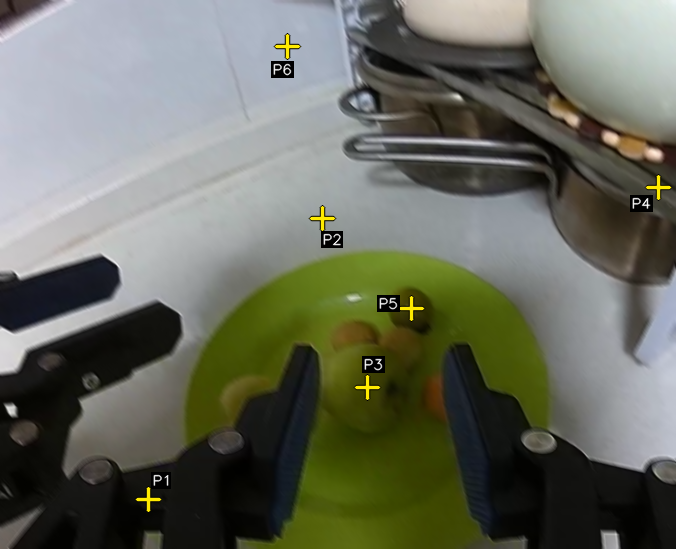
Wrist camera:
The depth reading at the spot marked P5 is 10.9 inches.
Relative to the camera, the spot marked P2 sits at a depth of 15.7 inches.
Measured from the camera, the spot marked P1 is 2.7 inches away.
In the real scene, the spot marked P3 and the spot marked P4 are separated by 6.9 inches, point to point.
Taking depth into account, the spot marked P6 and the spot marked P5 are 12.5 inches apart.
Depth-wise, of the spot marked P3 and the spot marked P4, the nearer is the spot marked P4.
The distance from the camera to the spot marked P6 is 16.8 inches.
